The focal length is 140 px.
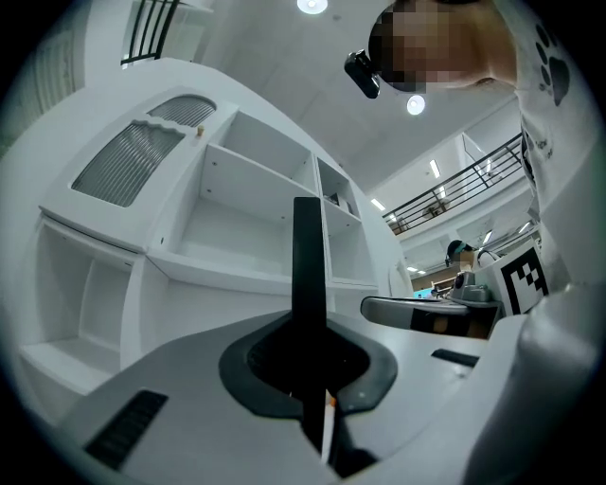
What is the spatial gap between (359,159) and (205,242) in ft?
16.718

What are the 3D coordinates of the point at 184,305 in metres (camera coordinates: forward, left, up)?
(0.322, 0.337, -0.184)

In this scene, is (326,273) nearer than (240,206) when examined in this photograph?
Yes

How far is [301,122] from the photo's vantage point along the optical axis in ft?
10.526

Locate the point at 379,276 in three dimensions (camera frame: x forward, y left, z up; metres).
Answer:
(1.112, -0.654, -0.294)

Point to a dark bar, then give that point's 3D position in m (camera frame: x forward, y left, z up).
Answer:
[307, 275], at (0.078, -0.003, -0.019)

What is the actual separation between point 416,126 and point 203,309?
5.481 metres

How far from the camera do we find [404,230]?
370.0 centimetres

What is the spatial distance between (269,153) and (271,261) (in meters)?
0.523

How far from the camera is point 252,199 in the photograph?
1.670ft

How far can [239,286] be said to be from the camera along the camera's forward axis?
364 mm

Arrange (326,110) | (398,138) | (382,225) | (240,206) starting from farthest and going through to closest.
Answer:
(398,138), (326,110), (382,225), (240,206)

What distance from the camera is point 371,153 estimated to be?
12.837 ft

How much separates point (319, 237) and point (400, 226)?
469.4cm

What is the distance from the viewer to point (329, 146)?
151.37 inches

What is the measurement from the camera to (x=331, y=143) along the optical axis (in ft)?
12.344

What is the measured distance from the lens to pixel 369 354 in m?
0.046

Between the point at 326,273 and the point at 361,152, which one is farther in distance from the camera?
the point at 361,152
